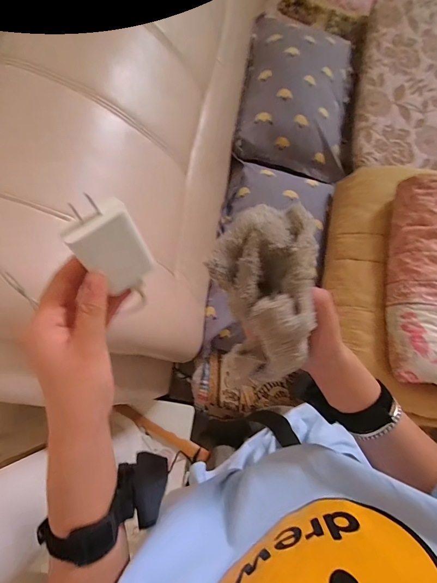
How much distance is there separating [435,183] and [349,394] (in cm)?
67.8

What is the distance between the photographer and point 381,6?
1.170 m

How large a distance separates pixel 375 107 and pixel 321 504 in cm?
126.7

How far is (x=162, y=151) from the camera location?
596mm

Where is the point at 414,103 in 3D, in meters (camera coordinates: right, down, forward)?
(0.690, -0.664, 1.088)

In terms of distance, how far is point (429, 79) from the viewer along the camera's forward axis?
106.8cm

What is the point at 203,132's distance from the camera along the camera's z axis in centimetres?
74.9

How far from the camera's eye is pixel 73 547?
0.769 ft

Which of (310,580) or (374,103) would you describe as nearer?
(310,580)

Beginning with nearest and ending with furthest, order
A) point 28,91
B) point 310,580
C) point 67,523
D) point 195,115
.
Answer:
1. point 310,580
2. point 67,523
3. point 28,91
4. point 195,115

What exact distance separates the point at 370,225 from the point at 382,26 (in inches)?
36.58

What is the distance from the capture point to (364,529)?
231mm

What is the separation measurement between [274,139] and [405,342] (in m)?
0.748

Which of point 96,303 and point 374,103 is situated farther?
point 374,103

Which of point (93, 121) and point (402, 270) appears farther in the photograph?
point (402, 270)

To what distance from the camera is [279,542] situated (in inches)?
9.95

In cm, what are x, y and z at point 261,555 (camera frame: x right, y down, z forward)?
(3.4, 21.2, 24.8)

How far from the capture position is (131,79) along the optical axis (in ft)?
1.859

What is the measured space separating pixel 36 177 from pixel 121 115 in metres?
0.177

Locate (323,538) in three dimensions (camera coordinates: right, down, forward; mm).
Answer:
(80, 188, 236)

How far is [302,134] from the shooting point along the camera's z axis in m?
1.028

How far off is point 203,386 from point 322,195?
27.81 inches

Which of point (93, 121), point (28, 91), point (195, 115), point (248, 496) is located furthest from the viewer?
point (195, 115)
